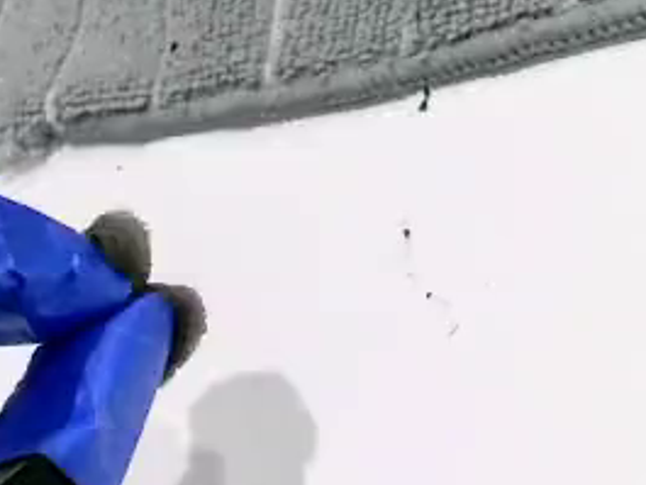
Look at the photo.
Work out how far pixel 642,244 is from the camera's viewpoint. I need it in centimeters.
From the viewpoint of this photo, pixel 642,244 is 14.1 cm away.

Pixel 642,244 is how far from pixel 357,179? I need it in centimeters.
Going straight from pixel 357,179 to pixel 642,244 covers 4.5 cm.

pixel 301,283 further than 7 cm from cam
Yes

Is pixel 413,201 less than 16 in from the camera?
Yes

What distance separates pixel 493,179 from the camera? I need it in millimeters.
Along the camera's viewing axis, pixel 493,179 is 156 mm out.

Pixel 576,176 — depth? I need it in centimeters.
From the viewpoint of this photo, pixel 576,176 is 14.9 cm away.

